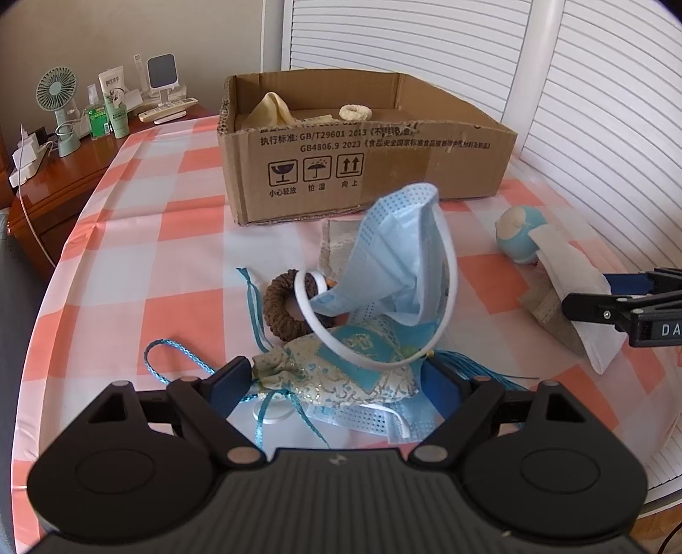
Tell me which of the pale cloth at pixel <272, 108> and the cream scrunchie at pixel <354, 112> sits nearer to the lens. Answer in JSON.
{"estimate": "pale cloth"}
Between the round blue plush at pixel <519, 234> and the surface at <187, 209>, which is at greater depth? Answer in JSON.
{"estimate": "surface at <187, 209>"}
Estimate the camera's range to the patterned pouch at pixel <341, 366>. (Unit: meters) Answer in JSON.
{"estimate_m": 0.135}
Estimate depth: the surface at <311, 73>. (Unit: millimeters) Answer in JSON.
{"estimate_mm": 358}
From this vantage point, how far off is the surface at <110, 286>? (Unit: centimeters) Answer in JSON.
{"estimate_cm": 18.5}
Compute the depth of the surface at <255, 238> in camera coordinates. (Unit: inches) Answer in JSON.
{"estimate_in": 9.0}
